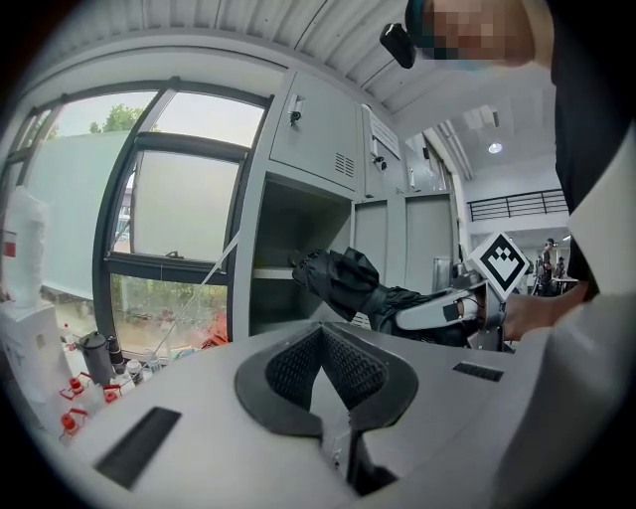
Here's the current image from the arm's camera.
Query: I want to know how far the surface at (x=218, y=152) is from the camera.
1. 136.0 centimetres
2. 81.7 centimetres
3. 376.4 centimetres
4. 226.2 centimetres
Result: 2
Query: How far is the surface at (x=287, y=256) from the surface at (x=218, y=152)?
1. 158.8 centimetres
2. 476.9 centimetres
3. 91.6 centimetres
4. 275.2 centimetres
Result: 3
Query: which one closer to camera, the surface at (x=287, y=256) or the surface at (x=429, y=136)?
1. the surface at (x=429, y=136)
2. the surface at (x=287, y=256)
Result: 2
